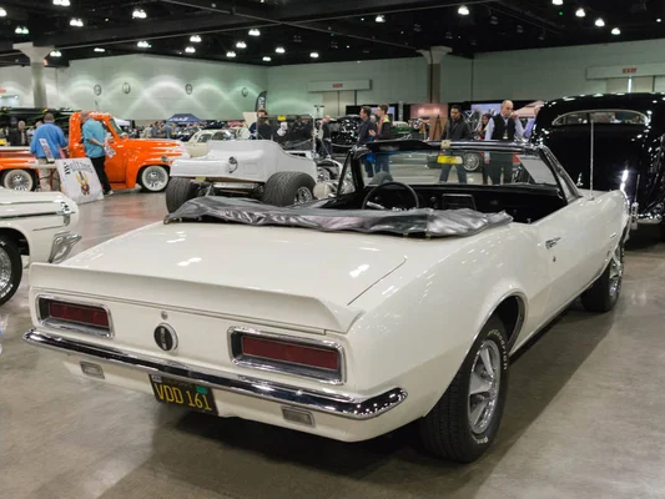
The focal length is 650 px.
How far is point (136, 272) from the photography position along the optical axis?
2501 mm

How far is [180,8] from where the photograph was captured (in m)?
22.3

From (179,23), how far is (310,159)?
15.2 meters

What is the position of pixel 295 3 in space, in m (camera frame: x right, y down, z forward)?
(-1.15, -7.58, 19.99)

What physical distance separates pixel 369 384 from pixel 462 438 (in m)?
0.75

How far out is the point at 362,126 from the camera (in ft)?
40.3

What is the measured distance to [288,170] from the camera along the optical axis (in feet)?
30.1

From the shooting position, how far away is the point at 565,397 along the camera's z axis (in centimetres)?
341

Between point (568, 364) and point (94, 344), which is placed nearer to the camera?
point (94, 344)

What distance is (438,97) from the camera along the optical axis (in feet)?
110

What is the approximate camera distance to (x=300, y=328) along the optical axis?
2096 mm

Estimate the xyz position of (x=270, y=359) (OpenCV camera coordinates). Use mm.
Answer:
(-212, 375, 2211)

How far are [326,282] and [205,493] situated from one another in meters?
1.02

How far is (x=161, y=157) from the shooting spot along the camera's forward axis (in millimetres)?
14117

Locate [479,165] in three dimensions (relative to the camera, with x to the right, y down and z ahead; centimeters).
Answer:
(95, -54, 416)

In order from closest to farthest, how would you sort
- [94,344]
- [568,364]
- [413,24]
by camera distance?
[94,344] → [568,364] → [413,24]

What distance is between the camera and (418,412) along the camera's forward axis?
2319 mm

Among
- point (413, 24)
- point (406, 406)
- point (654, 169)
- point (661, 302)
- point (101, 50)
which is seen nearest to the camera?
point (406, 406)

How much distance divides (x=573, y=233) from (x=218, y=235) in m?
1.99

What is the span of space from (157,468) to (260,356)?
949 mm

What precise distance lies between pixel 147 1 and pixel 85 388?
2007 cm

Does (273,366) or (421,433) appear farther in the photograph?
(421,433)

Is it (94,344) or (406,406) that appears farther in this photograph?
(94,344)
